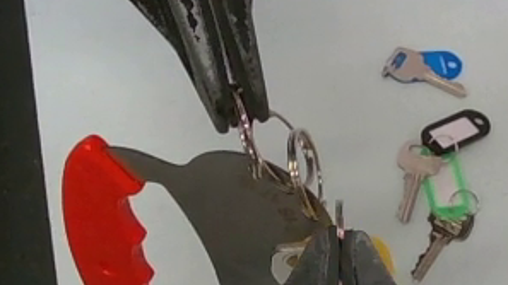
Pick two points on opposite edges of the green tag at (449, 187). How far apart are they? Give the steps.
True size ≈ 2.5 cm
Endpoints: (425, 197), (465, 181)
Apparent size = sqrt((465 - 425)^2 + (197 - 181)^2) = 43 px
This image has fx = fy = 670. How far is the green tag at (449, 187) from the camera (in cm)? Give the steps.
Depth = focal length * true size / apparent size = 670 * 2.5 / 43 = 39.0 cm
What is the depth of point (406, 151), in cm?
38.6
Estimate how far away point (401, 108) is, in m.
0.403
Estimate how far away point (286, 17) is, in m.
0.428
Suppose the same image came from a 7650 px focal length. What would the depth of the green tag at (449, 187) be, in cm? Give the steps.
Depth = focal length * true size / apparent size = 7650 * 2.5 / 43 = 444.8 cm
